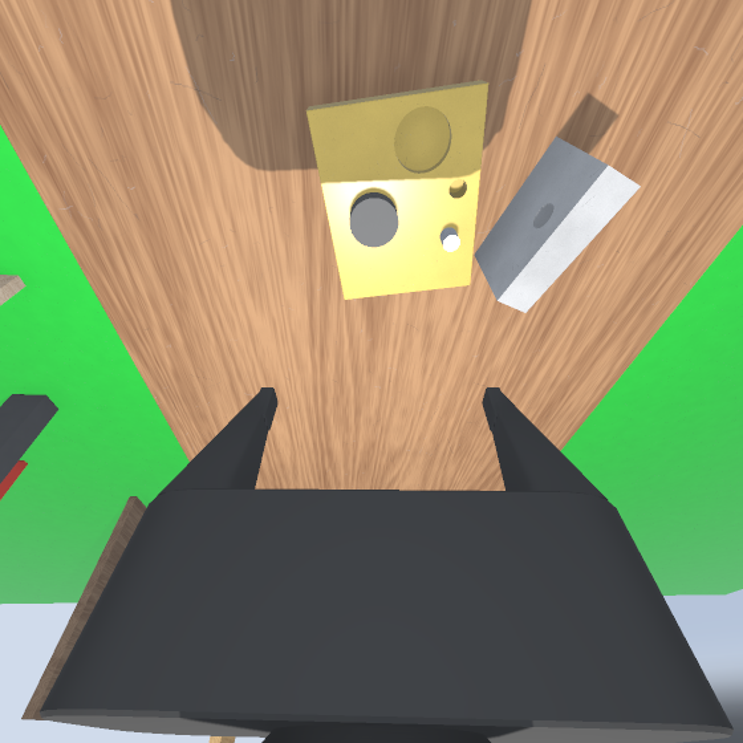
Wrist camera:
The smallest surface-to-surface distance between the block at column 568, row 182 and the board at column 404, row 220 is 0.5 centimetres.
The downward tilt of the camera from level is 45 deg.
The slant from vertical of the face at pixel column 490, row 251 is 0 deg.
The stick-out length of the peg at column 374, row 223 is 1.1 centimetres.
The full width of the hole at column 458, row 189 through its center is 1.2 centimetres.
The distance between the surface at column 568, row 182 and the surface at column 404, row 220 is 10.4 centimetres.
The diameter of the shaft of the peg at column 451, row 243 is 1.2 centimetres.
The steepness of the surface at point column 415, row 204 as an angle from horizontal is 0 deg.
